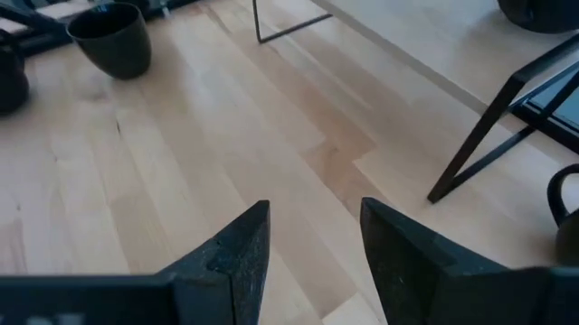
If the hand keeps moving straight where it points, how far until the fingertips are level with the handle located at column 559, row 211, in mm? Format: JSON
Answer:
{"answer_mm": 169}
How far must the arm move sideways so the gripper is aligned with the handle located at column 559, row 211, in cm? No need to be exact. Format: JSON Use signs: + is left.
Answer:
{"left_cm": -27}
